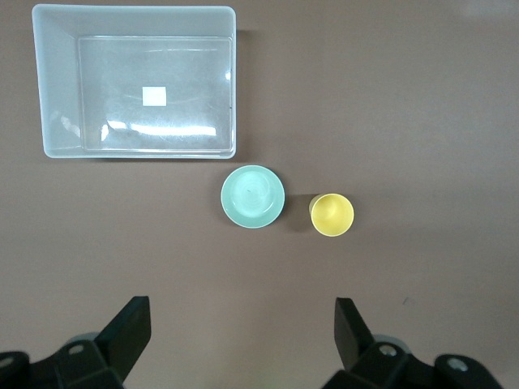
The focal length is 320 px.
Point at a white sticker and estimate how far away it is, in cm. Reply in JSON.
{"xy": [154, 95], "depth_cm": 60.4}
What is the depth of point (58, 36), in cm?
54.3
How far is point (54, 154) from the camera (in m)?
0.524
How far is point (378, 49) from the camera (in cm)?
60.0
